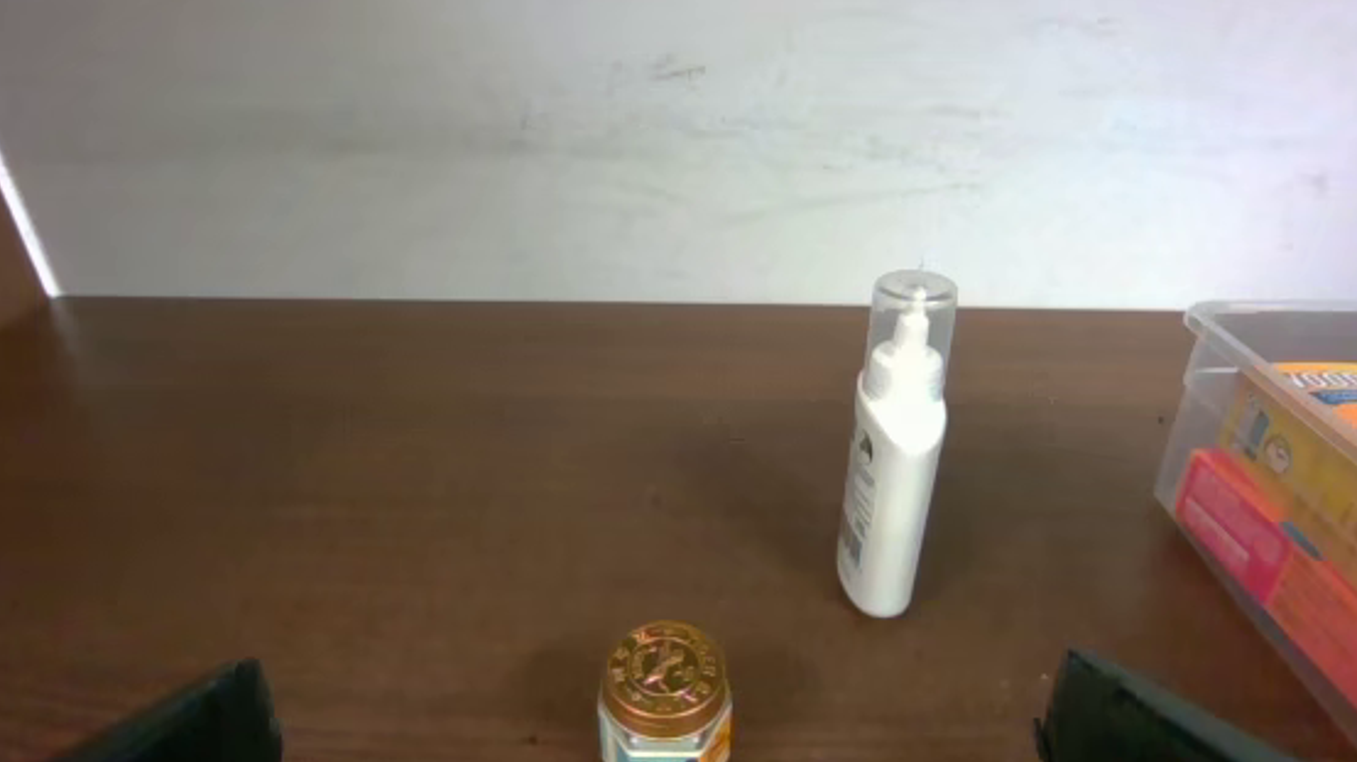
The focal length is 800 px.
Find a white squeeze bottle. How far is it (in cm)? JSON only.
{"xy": [897, 439], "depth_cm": 29.7}
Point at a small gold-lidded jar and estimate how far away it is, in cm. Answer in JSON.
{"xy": [662, 706], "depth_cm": 24.9}
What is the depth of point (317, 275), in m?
0.649
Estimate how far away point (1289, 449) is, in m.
0.324
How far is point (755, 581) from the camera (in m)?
0.363
